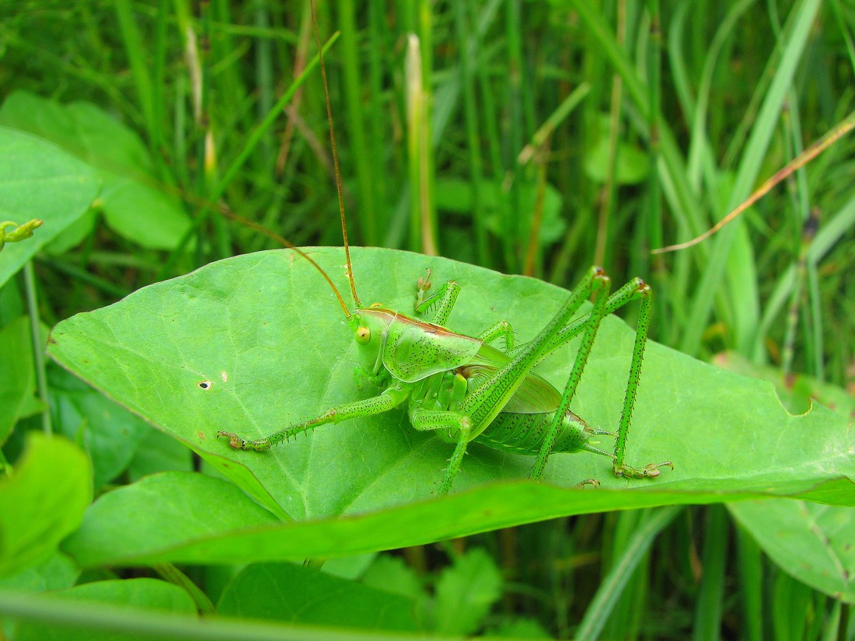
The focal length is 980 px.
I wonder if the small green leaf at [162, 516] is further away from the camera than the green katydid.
No

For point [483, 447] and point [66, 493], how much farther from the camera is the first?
4.7 centimeters

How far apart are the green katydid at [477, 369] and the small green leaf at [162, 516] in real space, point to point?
4.5 centimeters

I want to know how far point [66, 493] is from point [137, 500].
1.5 centimeters

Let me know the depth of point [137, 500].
8.6 centimeters

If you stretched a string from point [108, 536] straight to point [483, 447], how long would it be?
4.9 centimeters

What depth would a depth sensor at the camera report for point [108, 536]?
8.3 centimeters

